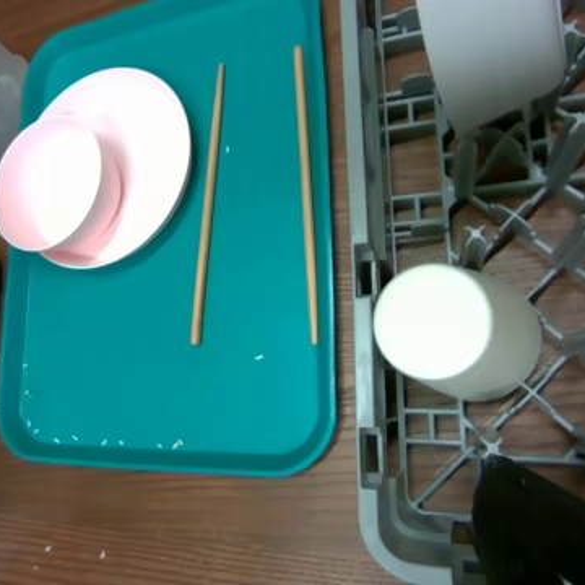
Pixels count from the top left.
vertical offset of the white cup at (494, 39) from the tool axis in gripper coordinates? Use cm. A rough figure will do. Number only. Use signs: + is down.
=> -8
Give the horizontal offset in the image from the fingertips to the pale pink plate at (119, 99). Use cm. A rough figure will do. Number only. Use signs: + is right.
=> -10
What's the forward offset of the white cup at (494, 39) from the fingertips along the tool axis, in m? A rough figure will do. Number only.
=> 0.16
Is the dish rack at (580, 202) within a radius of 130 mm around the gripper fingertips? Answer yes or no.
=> No
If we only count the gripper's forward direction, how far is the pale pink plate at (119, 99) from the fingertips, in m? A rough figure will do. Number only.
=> 0.43
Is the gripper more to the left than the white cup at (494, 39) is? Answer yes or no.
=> Yes
